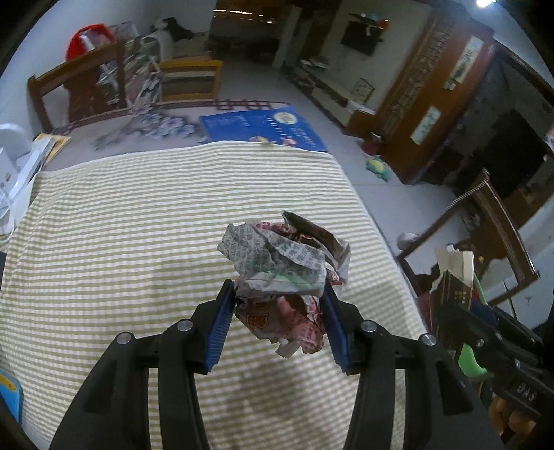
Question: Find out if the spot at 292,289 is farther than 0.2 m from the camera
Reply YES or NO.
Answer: NO

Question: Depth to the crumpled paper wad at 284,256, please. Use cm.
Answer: 9.2 cm

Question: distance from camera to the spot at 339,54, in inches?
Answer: 92.5 in

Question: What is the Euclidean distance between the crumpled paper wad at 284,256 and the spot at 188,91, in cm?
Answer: 202.3 cm

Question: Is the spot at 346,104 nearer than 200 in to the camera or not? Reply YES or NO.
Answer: YES

